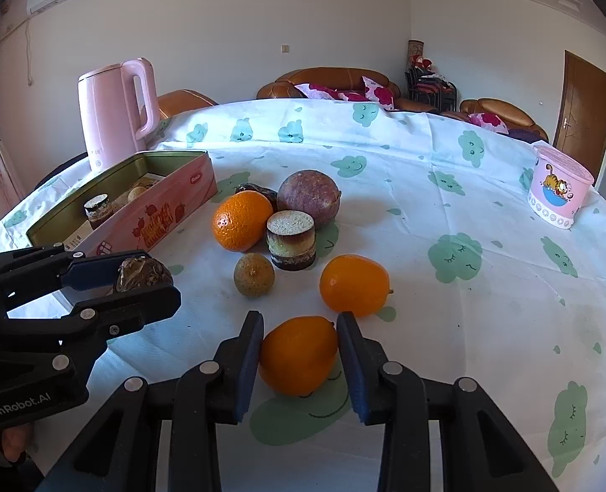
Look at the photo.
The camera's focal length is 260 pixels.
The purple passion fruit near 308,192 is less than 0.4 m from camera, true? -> yes
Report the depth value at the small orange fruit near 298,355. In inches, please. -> It's 3.8 in away.
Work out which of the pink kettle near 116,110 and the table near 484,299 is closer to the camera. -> Should be the table.
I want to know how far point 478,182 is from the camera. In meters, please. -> Around 0.287 m.
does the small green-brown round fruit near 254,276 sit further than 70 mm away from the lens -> yes
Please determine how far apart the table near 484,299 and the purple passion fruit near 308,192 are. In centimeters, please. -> I get 14.9 cm.
